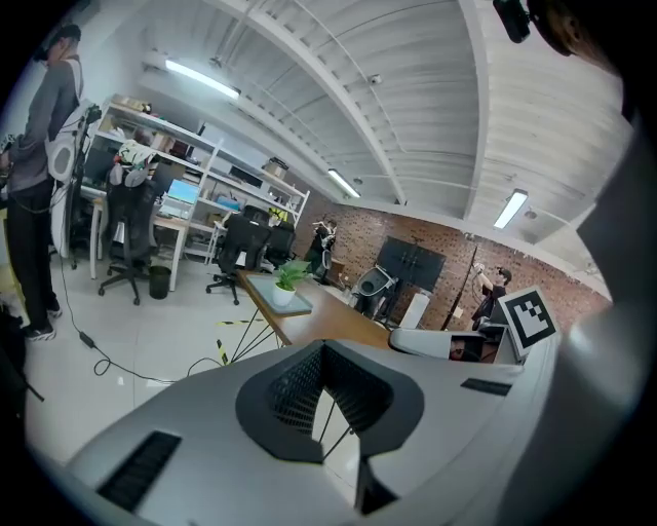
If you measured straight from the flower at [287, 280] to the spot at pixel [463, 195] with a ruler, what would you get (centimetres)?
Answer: Straight line: 348.8 cm.
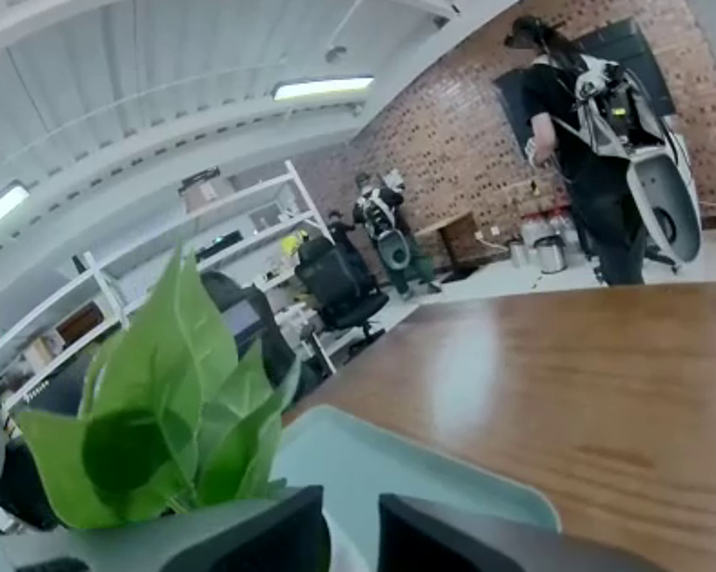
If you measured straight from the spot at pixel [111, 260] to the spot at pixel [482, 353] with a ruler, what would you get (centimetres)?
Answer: Straight line: 253.3 cm.
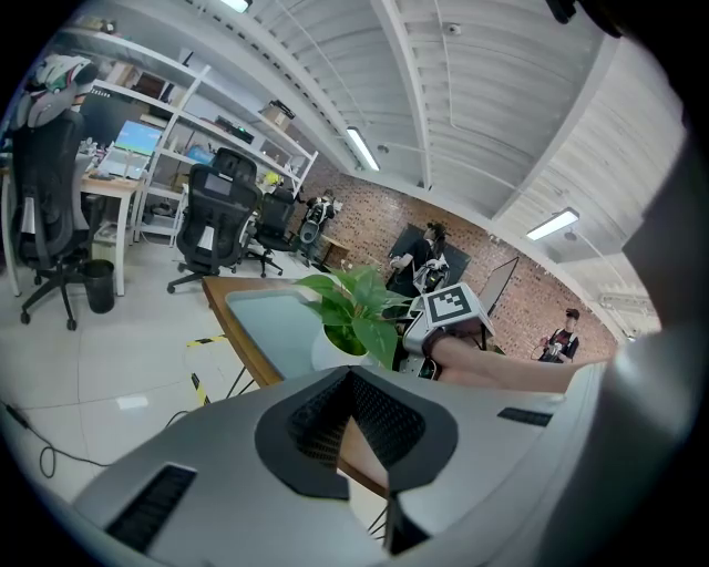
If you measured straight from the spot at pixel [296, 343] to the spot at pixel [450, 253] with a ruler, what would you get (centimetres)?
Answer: Straight line: 277.1 cm.
